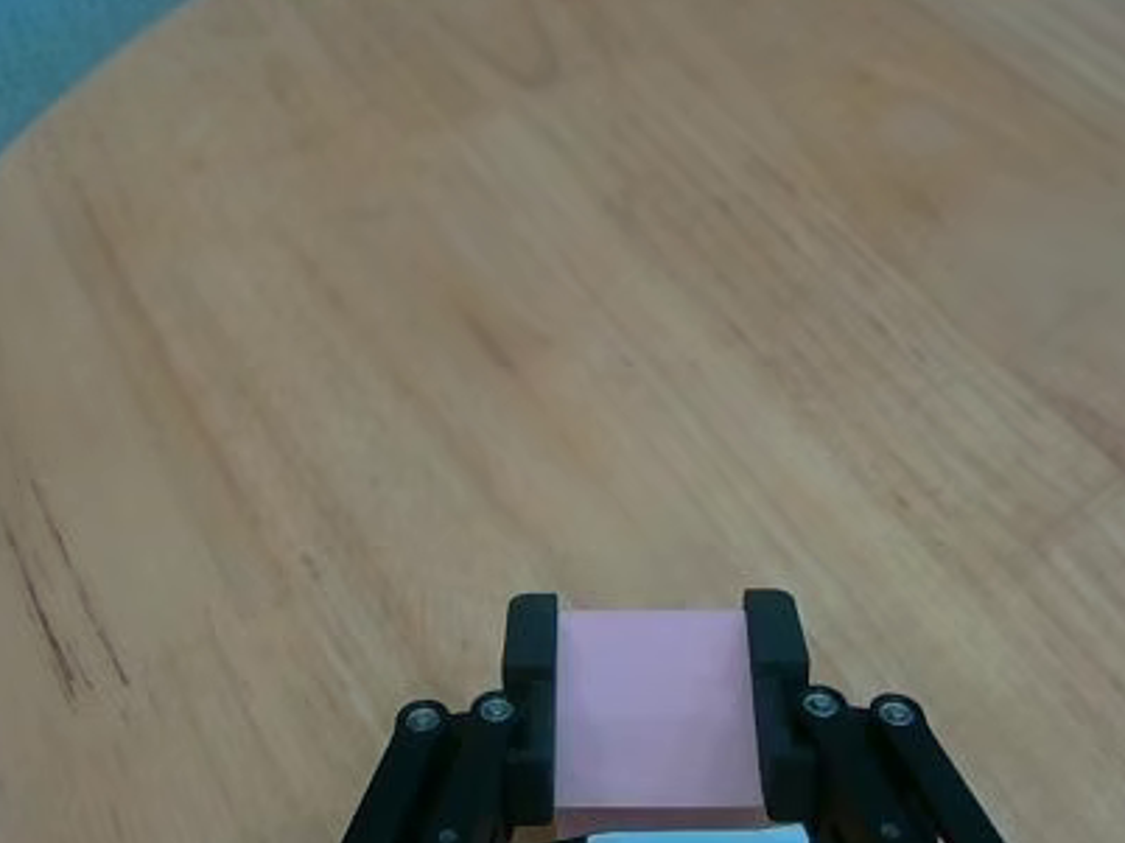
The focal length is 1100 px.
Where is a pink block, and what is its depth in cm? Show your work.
Location: (656, 749)
Opposite edges: (559, 723), (752, 711)
Size in pixels = sqrt((752 - 559)^2 + (723 - 711)^2) = 193 px
True size ≈ 2.7 cm
Depth = focal length * true size / size in pixels = 1100 * 2.7 / 193 = 15.4 cm
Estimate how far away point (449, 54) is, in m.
0.304
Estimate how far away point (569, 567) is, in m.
0.210
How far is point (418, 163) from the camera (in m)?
0.277
